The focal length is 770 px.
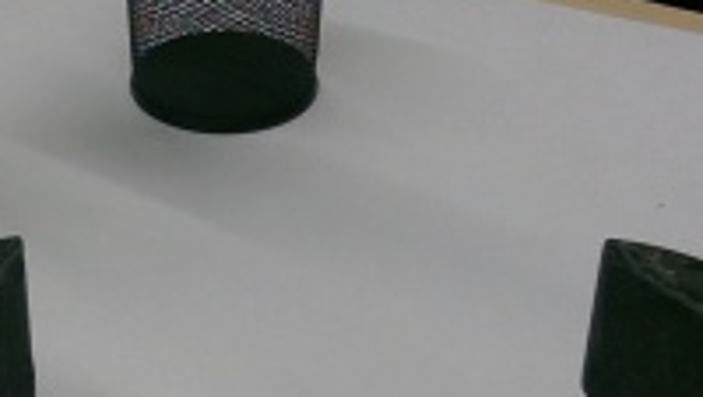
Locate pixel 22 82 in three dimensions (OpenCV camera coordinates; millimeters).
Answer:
(-148, -53, 328)

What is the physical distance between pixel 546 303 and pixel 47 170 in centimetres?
18.4

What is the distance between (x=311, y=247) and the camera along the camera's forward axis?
260 millimetres

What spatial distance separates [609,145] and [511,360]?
0.436ft

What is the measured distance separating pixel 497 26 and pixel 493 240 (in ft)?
0.57

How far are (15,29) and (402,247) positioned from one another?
0.24m

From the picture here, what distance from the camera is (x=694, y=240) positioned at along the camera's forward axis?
0.28 m

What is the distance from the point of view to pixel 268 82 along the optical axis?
1.000 feet

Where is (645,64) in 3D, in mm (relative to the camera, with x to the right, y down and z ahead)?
(137, -63, 389)

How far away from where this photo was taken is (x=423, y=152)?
313mm

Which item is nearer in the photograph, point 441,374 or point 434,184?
point 441,374

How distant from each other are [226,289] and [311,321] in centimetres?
2.9

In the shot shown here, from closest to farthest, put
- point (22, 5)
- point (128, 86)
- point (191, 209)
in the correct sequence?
1. point (191, 209)
2. point (128, 86)
3. point (22, 5)

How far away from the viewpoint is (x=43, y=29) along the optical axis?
37.1cm

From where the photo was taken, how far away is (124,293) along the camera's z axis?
233 millimetres

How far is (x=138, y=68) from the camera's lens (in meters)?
0.31

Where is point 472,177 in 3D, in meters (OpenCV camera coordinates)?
(0.045, -0.008, 0.302)

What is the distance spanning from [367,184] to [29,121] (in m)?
0.14

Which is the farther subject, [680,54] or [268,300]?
[680,54]

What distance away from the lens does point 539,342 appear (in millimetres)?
237

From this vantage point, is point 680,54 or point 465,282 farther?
point 680,54

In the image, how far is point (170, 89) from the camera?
0.30 metres

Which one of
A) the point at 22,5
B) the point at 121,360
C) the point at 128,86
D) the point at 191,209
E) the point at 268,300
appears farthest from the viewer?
the point at 22,5
